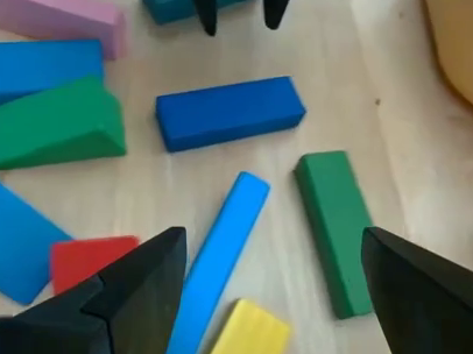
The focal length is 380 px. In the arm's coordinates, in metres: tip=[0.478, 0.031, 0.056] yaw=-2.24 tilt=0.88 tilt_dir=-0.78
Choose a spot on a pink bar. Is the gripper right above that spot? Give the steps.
Pink bar: pixel (39, 7)
Where the gripper would land: (244, 285)
Gap right in the picture ≈ -0.101 m
Gap up in the picture ≈ 0.114 m
Picture right, in the arm's axes = (cos(yaw), sin(yaw)) = (cos(-2.24), sin(-2.24)) = (-0.620, -0.784)
Picture up, in the arm's axes = (-sin(yaw), cos(yaw)) = (0.784, -0.620)
Move = gap right * picture right + gap up * picture up = -0.101 * (-0.620, -0.784) + 0.114 * (0.784, -0.620) = (0.152, 0.009) m
New position = tip + move = (0.478, 0.031) + (0.152, 0.009) = (0.630, 0.040) m
Distance to move = sqrt(0.152^2 + 0.009^2) = 0.152 m
Lined up (within 0.02 m)? 0.152 >= 0.02, so no
